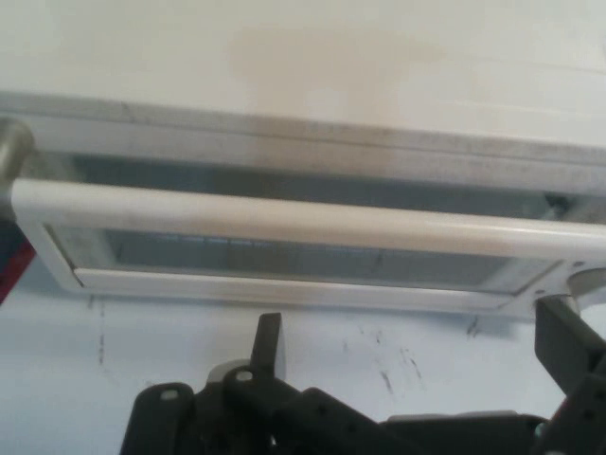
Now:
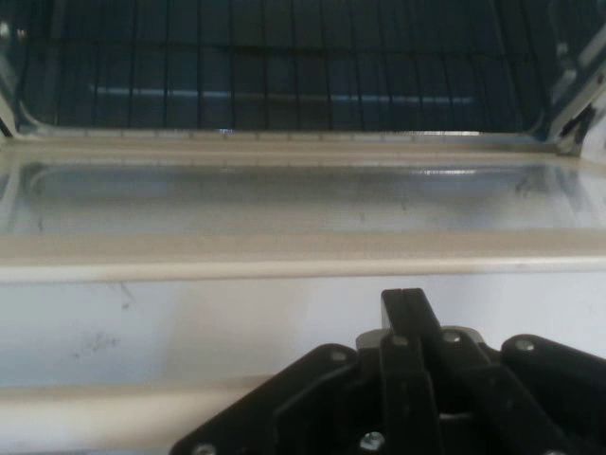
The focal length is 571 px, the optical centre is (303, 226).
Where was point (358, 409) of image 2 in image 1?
out of view
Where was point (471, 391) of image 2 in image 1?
on the gripper
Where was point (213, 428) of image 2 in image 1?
on the gripper
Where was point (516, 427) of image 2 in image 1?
on the gripper
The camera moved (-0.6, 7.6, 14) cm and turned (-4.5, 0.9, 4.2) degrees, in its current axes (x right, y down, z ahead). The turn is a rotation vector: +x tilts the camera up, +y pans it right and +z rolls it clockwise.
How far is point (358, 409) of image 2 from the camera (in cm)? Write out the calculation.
Match in image 1: out of view, so can't triangulate
Depth by eye: about 13.2 cm
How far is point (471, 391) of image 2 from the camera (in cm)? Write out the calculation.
Match in image 1: it moves with the camera, so can't triangulate
Depth by eye: about 11.1 cm
